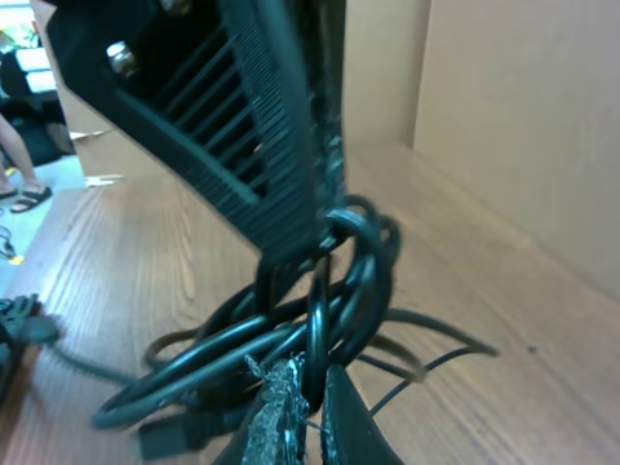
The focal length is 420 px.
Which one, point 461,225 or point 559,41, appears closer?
point 559,41

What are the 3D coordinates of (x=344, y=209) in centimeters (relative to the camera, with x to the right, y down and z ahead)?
(0.8, -0.5, 9.7)

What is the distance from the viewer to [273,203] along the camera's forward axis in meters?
0.092

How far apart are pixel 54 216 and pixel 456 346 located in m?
0.743

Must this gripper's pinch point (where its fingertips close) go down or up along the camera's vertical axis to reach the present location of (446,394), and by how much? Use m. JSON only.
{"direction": "down", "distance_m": 0.135}

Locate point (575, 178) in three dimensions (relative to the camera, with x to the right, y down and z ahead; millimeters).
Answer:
(380, -77, 586)

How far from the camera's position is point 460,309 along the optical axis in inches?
21.36

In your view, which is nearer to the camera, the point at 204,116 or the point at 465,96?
the point at 204,116

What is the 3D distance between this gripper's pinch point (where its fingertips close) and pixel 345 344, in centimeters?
1.6

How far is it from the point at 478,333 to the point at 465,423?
0.421 ft

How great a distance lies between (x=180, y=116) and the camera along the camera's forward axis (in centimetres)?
10.1

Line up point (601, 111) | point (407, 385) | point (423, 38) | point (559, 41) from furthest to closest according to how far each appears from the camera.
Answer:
point (423, 38), point (559, 41), point (601, 111), point (407, 385)

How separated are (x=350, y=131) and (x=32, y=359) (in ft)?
2.616

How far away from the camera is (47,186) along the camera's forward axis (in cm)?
284.2

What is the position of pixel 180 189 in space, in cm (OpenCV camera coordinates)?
(-27.0, -9.0, 88.2)

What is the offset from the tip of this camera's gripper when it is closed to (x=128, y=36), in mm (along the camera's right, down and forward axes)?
(-44, -80, 3)

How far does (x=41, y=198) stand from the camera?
274.5 cm

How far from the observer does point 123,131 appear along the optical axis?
10.4 cm

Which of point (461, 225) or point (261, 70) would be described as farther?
point (461, 225)

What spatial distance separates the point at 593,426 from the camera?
1.296 feet

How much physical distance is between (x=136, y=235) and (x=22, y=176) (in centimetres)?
246.5

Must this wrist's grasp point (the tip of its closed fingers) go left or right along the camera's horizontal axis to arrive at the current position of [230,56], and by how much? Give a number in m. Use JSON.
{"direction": "left", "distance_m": 0.019}

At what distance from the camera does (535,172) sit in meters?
0.657

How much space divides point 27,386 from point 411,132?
2.987 feet

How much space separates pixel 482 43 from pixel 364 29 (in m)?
0.283

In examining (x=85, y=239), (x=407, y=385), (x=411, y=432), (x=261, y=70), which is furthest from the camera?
(x=85, y=239)

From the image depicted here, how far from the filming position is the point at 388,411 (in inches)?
16.49
